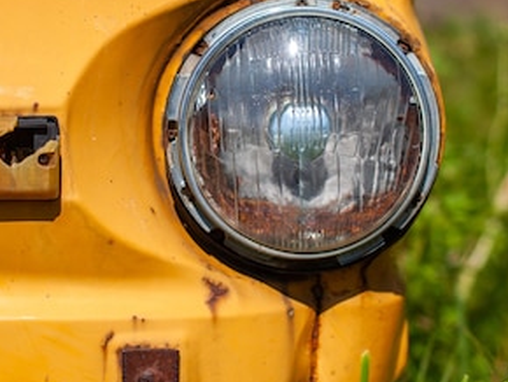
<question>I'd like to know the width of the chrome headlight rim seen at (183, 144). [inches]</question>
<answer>Just about 7.5 inches.</answer>
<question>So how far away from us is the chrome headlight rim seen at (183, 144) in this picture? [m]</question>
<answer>About 1.144 metres from the camera.</answer>
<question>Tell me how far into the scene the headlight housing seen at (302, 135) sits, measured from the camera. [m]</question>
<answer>1.132 metres, roughly.</answer>
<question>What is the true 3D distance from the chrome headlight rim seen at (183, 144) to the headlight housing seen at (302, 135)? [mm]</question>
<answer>Estimated: 82 millimetres.</answer>
